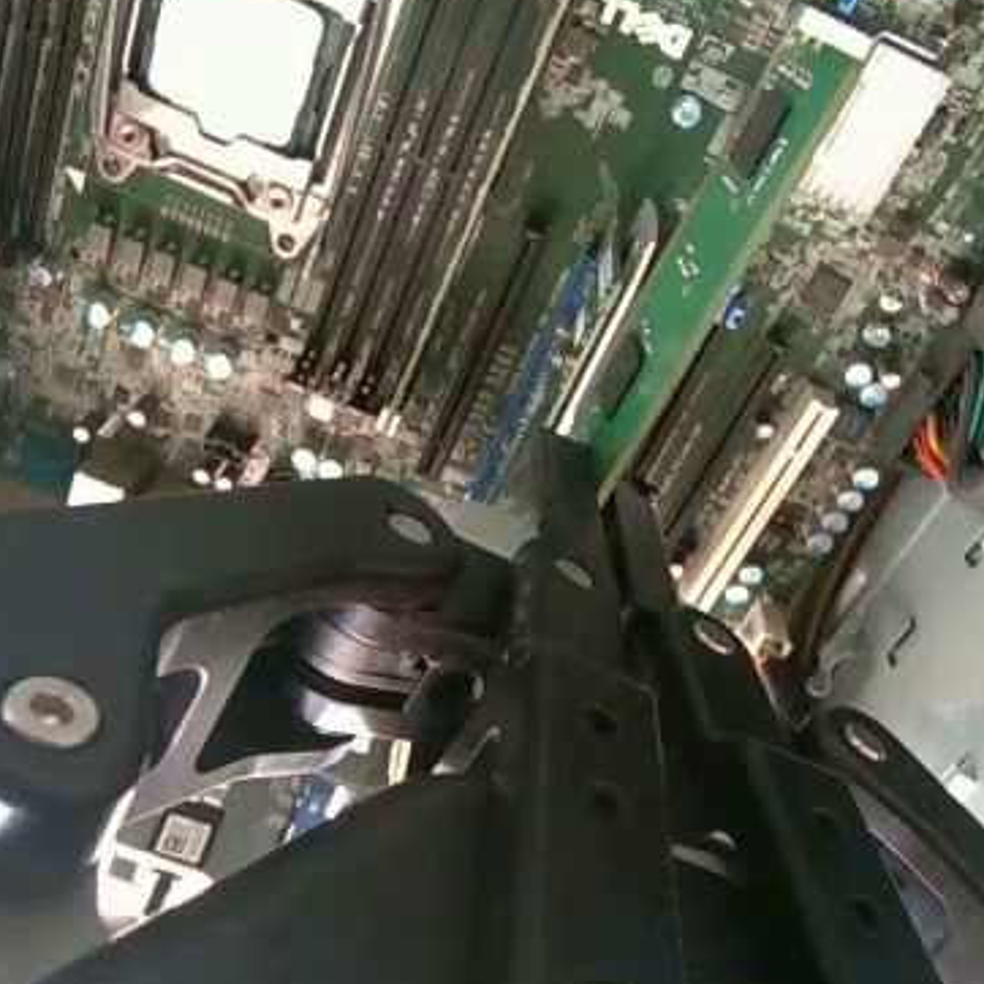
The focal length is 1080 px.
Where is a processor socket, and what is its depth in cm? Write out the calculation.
Pixel: (251, 25)
Edges: (109, 66), (368, 94)
Apparent size = sqrt((368 - 109)**2 + (94 - 66)**2) = 261 px
Real size ~ 7.4 cm
Distance from the camera = focal length * real size / apparent size = 1080 * 7.4 / 261 = 30.6 cm
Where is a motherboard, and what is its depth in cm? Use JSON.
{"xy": [281, 199], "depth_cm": 31.8}
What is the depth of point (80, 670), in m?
0.078
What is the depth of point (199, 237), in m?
0.332
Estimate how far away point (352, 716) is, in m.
0.114
